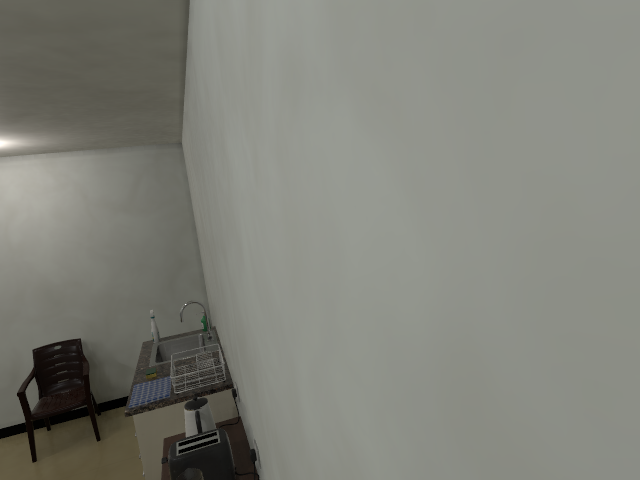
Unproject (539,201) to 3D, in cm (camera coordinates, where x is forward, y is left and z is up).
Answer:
(17.8, -9.5, 1.7)

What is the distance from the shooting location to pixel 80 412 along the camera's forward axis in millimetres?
4257

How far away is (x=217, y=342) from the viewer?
330.1cm

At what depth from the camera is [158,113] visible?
2934mm

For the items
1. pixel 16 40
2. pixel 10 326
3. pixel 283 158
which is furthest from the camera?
pixel 10 326

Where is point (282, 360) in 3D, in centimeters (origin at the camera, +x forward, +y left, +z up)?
(82.4, 7.5, -24.2)

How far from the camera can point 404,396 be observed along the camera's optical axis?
332 millimetres

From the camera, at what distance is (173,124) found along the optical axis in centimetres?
339.0

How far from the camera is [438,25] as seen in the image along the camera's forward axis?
22.1 centimetres

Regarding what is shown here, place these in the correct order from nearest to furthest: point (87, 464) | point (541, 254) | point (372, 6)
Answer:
1. point (541, 254)
2. point (372, 6)
3. point (87, 464)

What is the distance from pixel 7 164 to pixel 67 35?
313.4cm

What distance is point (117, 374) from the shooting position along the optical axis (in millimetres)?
4355

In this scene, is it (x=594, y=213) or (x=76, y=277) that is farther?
(x=76, y=277)

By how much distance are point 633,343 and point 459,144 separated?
12.0cm

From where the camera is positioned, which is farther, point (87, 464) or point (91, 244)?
point (91, 244)

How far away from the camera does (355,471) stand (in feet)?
1.598

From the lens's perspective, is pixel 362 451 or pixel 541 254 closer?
pixel 541 254

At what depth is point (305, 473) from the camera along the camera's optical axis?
2.579ft

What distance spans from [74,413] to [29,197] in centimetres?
223.5

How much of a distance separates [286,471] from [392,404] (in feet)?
2.635

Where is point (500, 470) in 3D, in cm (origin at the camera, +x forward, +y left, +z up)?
(23.2, -10.2, -13.0)

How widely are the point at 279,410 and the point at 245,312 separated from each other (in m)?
0.405

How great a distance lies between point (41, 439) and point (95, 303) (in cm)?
133.9
